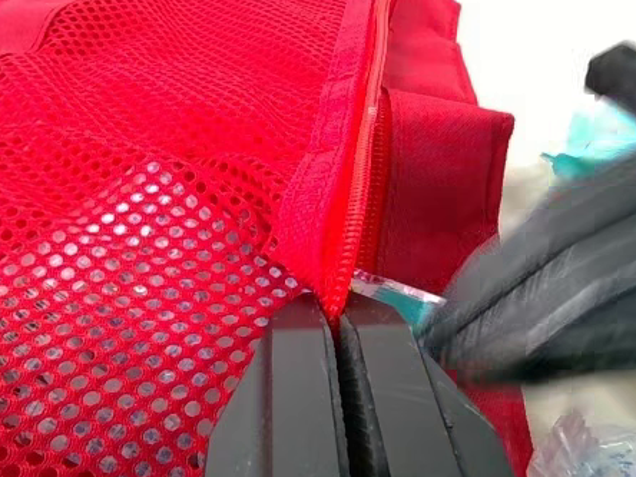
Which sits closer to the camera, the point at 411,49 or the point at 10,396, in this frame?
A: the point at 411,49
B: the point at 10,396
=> B
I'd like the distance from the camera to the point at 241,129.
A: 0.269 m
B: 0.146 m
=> B
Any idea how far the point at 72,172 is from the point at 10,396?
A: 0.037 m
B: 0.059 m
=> B
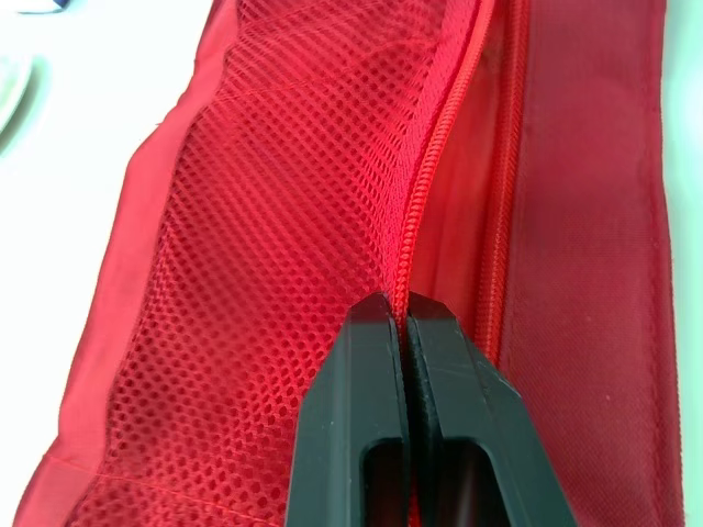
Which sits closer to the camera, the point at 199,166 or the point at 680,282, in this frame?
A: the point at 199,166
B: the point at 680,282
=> B
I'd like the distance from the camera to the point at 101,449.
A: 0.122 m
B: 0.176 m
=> A
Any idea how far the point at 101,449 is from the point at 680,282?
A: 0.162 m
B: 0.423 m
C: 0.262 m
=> A
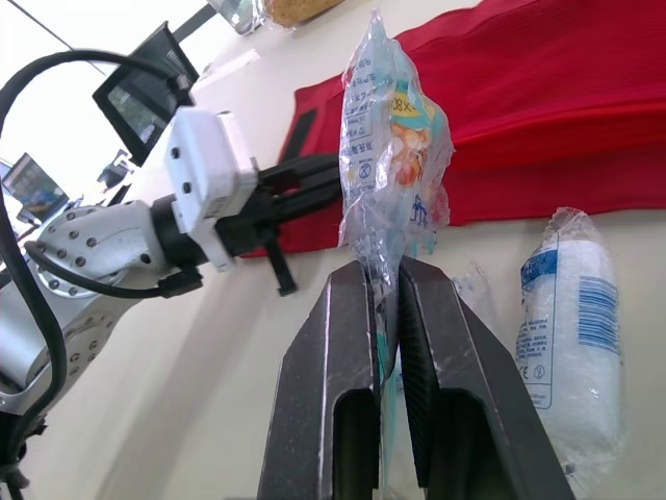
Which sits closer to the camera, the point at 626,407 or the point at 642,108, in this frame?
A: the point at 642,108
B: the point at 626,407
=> B
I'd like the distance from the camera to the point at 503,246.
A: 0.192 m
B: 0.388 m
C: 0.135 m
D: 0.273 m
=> A
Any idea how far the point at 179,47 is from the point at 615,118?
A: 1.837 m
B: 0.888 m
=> B
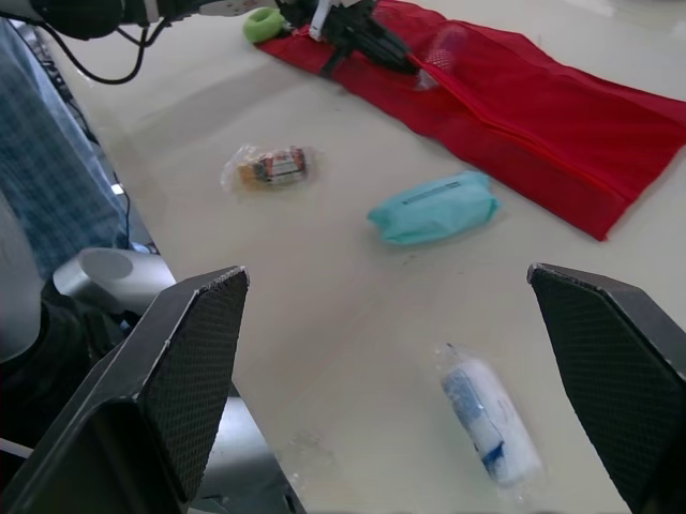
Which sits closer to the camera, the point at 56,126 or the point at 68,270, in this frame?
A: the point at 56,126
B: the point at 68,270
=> B
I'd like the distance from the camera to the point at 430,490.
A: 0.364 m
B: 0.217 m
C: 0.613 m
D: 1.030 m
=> B
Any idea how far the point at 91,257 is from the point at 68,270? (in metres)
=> 0.031 m
